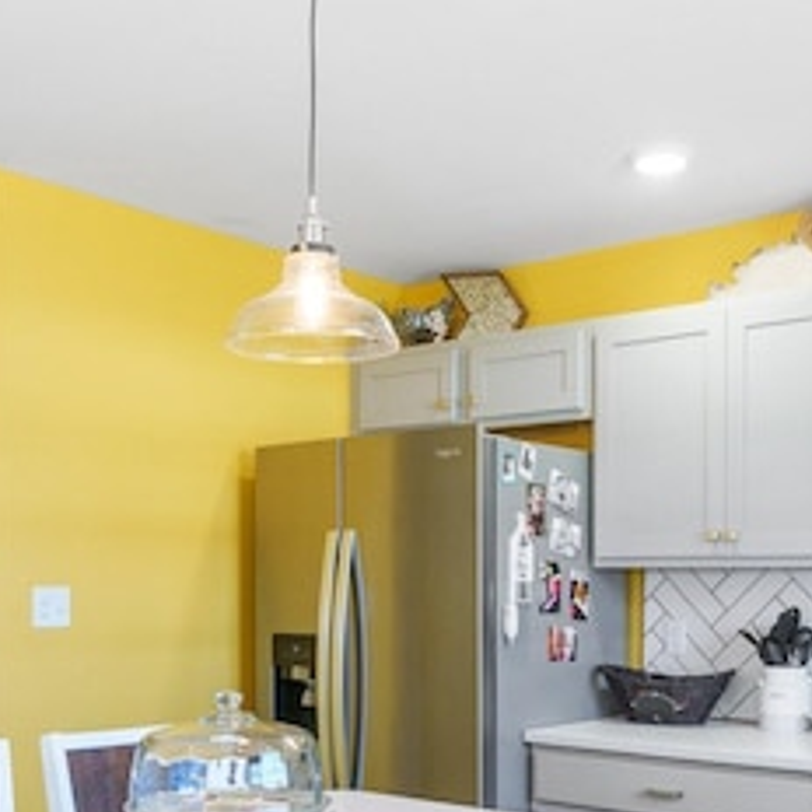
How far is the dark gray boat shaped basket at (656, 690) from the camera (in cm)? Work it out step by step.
Edges: (594, 670), (734, 677)
Actual span ≈ 40.3 cm
Span in the image = √((734 - 594)² + (677 - 670)²) = 140 px
Focal length ≈ 1250 px
Distance = focal length · actual span / span in the image = 1250 · 40.3 / 140 = 359.8 cm
